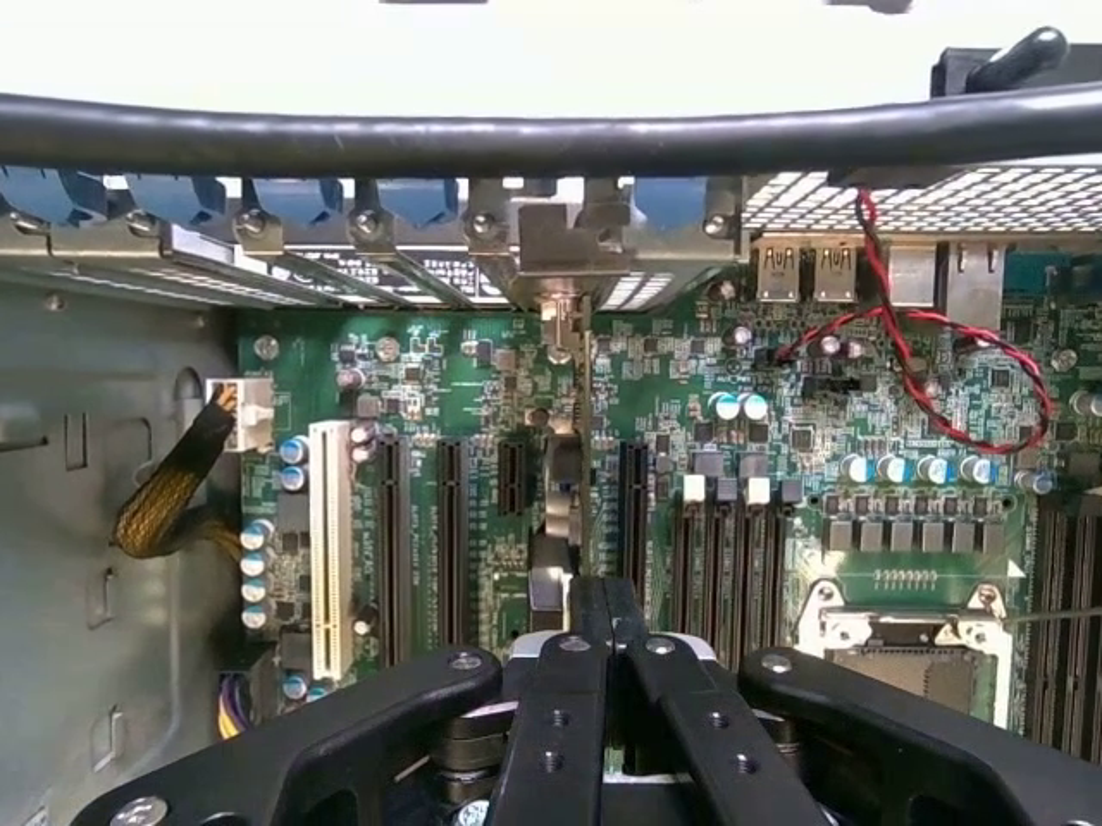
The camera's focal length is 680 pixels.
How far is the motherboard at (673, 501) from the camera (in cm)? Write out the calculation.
True size ~ 27.8 cm
Edge pixels: (243, 501), (1083, 501)
Size in the image = 1083 - 243 = 840 px
Depth = focal length * true size / size in the image = 680 * 27.8 / 840 = 22.5 cm
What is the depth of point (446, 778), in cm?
10.1
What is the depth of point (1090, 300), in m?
0.22
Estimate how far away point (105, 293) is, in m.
0.17
